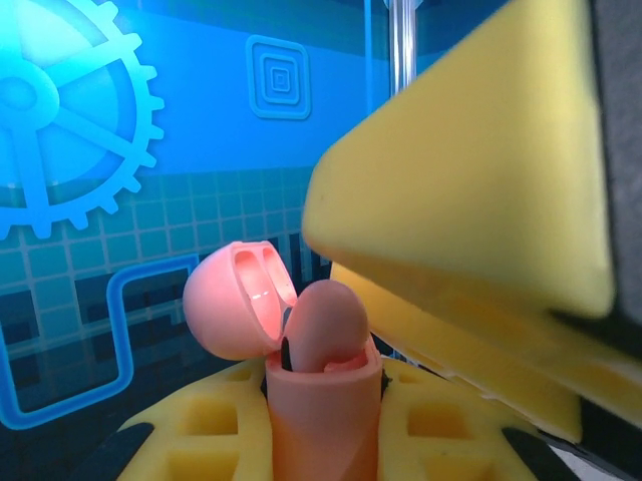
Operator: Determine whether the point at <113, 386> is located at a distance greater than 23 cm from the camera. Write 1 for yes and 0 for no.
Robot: 1
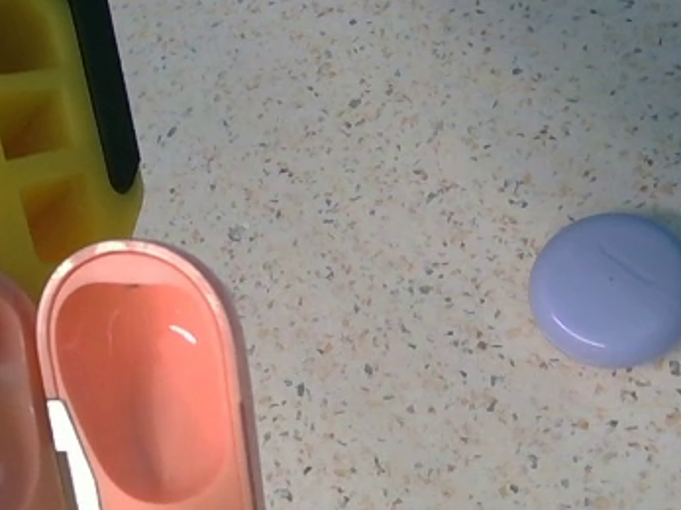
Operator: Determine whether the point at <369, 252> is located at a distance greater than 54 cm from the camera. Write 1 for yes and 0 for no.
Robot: 0
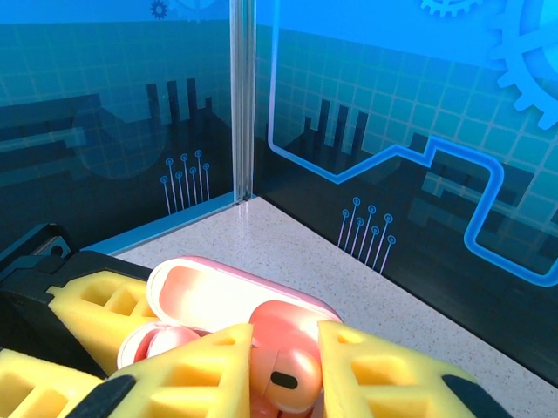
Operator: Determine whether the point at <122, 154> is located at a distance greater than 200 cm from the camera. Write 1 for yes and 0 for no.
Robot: 0
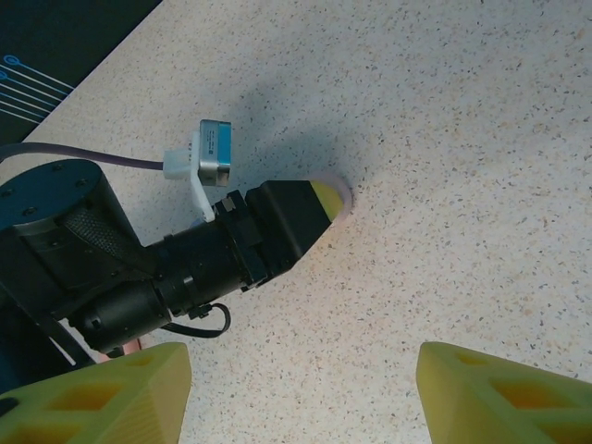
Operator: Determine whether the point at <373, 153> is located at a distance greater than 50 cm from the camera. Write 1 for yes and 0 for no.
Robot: 0
